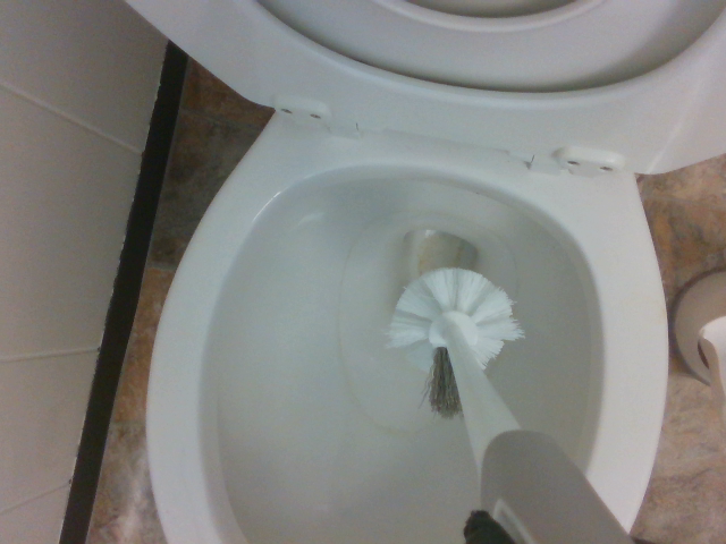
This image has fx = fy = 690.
Prompt: Which of these is closer to the viewer: the spot at pixel (95, 30) or the spot at pixel (111, 404)?
Response: The spot at pixel (95, 30)

Prompt: Which of these is closer to the viewer: the spot at pixel (342, 90) or the spot at pixel (702, 23)?
Response: The spot at pixel (702, 23)

Prompt: Which of these is closer to the viewer: the spot at pixel (559, 227) or the spot at pixel (162, 248)?
Response: The spot at pixel (559, 227)

Prompt: Estimate the camera's range to the spot at pixel (65, 444).
Response: 77.3 cm

Prompt: Estimate how far the spot at pixel (702, 23) lies from the spot at pixel (559, 227) in the physical scene.
Response: 20.5 cm

